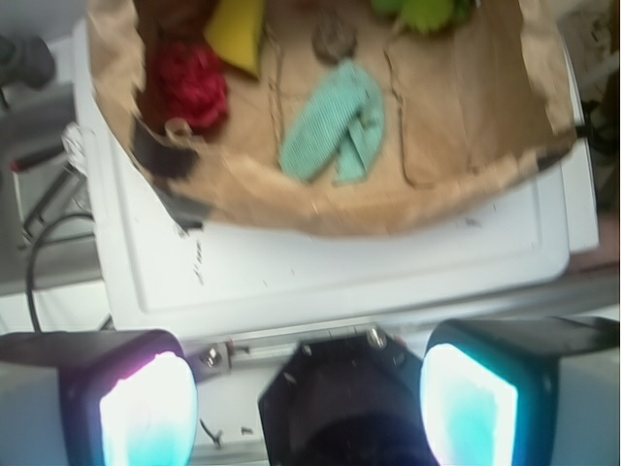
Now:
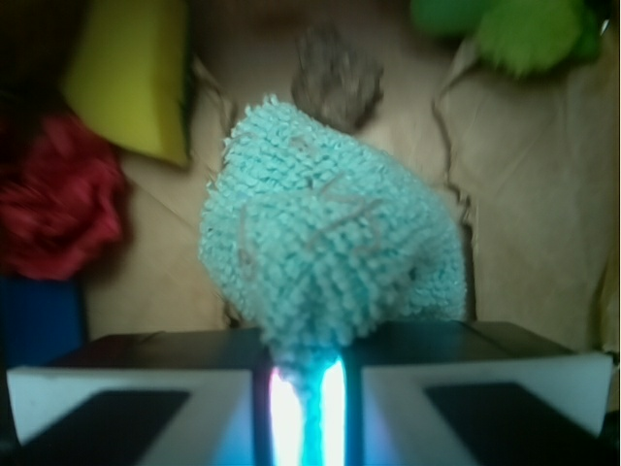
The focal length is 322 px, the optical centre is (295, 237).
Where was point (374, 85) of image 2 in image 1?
[353, 38]
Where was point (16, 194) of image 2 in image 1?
[188, 81]
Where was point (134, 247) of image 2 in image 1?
[230, 121]
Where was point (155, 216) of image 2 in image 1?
[241, 105]
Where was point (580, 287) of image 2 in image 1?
[462, 144]
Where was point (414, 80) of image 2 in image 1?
[375, 36]
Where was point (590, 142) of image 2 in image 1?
[466, 67]
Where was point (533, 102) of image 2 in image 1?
[436, 48]
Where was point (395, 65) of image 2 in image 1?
[365, 29]
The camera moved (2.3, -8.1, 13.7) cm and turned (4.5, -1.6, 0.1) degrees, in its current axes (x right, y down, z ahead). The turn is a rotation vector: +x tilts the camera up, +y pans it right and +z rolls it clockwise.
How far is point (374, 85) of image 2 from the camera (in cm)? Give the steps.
Match in image 1: (353, 38)
Lens distortion: too large to triangulate
Depth by eye ~ 11.8 cm
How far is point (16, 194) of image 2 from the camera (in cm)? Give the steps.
Match in image 1: (188, 81)
Lens distortion: too large to triangulate
Depth by eye ~ 10.0 cm
